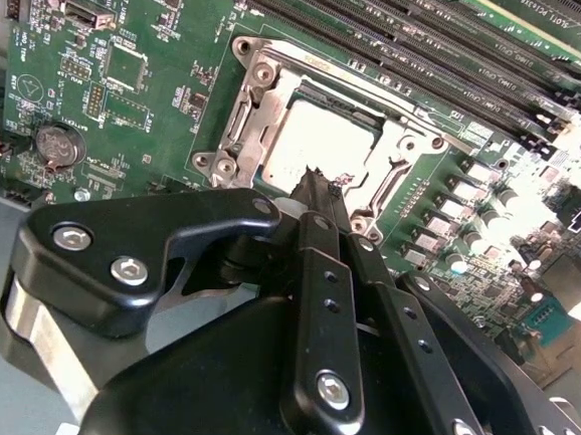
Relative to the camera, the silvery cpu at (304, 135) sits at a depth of 174mm.
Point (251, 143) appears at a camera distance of 178mm.
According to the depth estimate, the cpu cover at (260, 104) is 169mm from the camera.
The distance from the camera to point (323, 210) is 137mm.
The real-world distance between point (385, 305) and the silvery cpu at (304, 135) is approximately 100mm.
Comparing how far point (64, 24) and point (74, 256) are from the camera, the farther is point (64, 24).
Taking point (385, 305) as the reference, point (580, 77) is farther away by 59mm.
